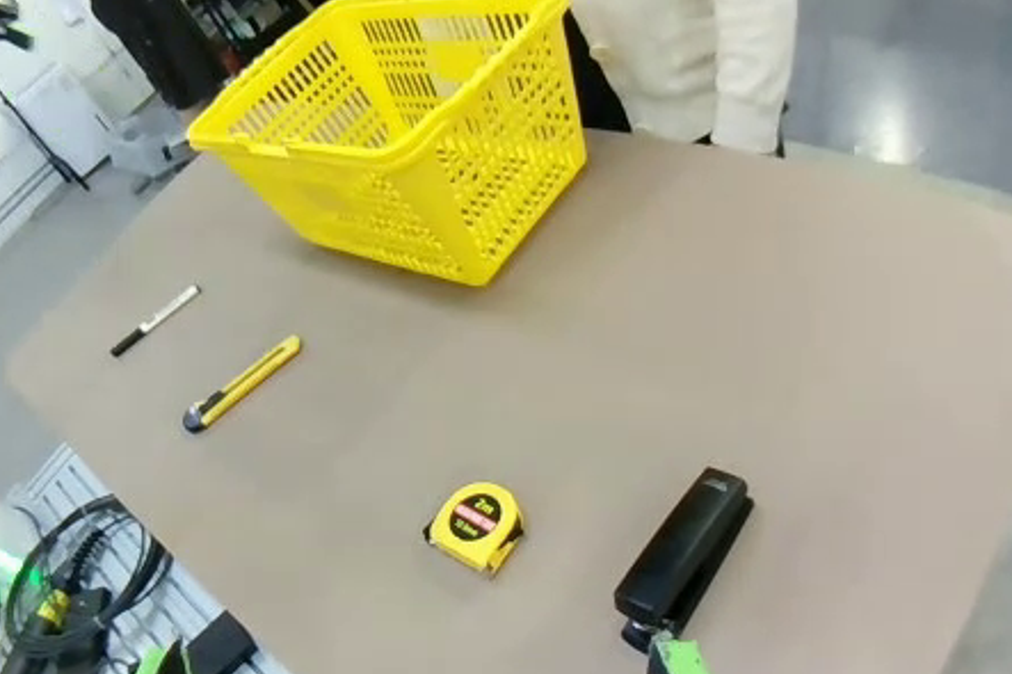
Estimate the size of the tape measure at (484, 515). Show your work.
Physical span ≈ 6.0 cm
Edge pixels: (456, 558), (503, 487)
Span in the image = sqrt((503 - 456)^2 + (558 - 487)^2) = 85 px
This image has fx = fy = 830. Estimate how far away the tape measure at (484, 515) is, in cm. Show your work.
Depth = focal length * physical span / span in the image = 830 * 6.0 / 85 = 58.6 cm
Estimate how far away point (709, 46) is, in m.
0.77
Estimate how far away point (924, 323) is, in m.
0.52
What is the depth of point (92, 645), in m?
0.89
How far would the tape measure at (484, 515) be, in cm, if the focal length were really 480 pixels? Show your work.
Depth = focal length * physical span / span in the image = 480 * 6.0 / 85 = 33.9 cm
